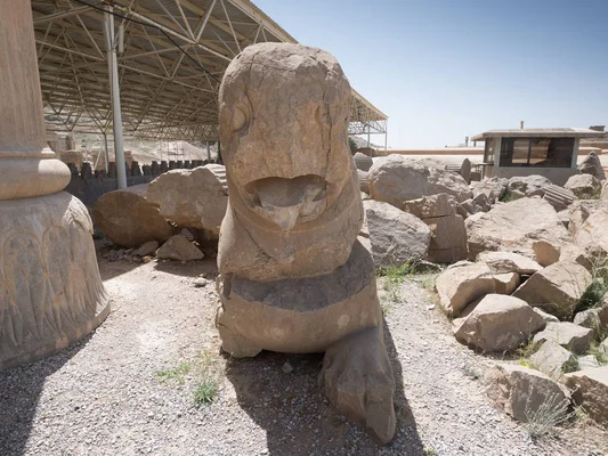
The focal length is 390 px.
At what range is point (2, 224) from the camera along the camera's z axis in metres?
2.08

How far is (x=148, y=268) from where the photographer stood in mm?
3785

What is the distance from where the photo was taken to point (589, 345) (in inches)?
90.1

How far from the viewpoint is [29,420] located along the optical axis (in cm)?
170

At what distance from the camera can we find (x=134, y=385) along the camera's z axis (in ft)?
6.42

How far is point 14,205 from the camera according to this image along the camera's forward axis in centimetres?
216

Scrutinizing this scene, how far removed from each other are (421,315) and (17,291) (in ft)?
8.41

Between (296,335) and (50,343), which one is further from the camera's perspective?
(50,343)

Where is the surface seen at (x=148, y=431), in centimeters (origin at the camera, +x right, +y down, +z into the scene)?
(-68, 89, 168)

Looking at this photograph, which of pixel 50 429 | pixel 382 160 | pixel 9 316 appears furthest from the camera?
pixel 382 160

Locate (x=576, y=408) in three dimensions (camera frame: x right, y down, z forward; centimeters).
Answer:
(126, 84, 183)

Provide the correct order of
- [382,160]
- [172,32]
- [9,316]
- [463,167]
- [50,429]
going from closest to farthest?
1. [50,429]
2. [9,316]
3. [382,160]
4. [172,32]
5. [463,167]

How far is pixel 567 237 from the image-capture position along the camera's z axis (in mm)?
3729

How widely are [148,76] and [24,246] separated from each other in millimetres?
11628

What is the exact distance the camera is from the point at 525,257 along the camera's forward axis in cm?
324

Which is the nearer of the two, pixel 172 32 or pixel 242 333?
pixel 242 333

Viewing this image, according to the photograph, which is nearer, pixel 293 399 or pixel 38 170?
pixel 293 399

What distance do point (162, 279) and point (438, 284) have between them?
238 centimetres

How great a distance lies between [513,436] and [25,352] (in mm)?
2455

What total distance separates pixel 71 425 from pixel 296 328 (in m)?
1.07

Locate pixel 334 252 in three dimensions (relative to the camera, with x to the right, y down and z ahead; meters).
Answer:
(0.15, 0.12, 1.86)

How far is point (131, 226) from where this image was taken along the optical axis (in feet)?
13.8

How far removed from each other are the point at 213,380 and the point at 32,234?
52.0 inches
